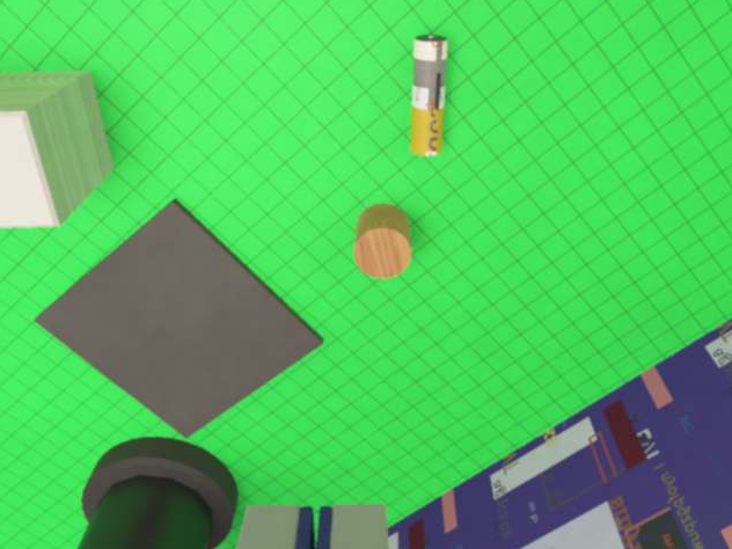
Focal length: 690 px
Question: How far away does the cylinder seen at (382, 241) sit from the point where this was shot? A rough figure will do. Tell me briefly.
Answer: The camera is 31 centimetres from the cylinder seen at (382, 241).

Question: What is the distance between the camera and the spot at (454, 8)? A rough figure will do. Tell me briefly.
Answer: Roughly 29 centimetres from the viewpoint.

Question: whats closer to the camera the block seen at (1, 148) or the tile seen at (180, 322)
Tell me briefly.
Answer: The block, it seems.

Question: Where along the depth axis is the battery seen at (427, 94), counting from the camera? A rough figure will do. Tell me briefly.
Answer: The depth is 29 centimetres.

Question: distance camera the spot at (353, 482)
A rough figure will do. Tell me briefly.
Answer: The depth is 43 centimetres.

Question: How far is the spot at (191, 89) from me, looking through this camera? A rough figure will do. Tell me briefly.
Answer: Maybe 31 centimetres.

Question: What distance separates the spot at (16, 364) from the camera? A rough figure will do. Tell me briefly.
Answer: 39 centimetres from the camera.

